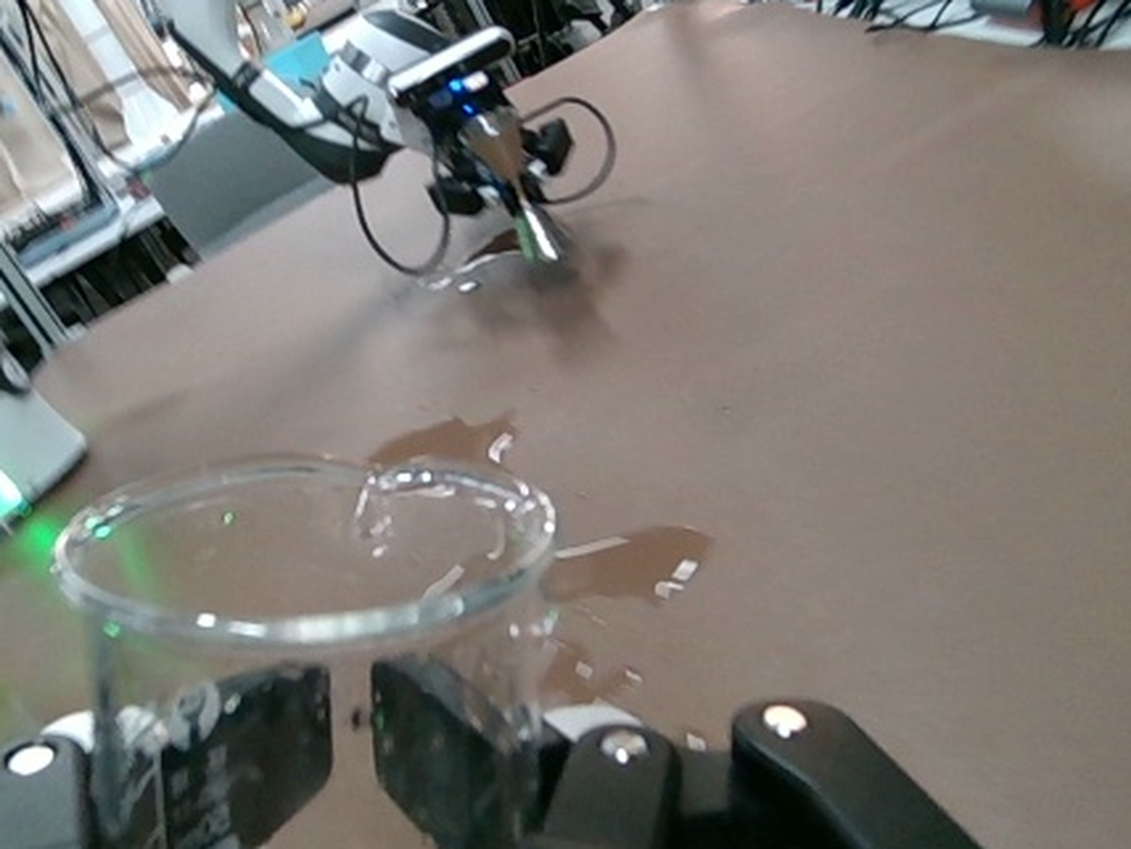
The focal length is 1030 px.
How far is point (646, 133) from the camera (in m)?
1.098
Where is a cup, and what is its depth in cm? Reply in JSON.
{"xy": [318, 630], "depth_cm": 10.1}
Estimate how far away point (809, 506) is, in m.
0.480
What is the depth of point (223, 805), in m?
0.100
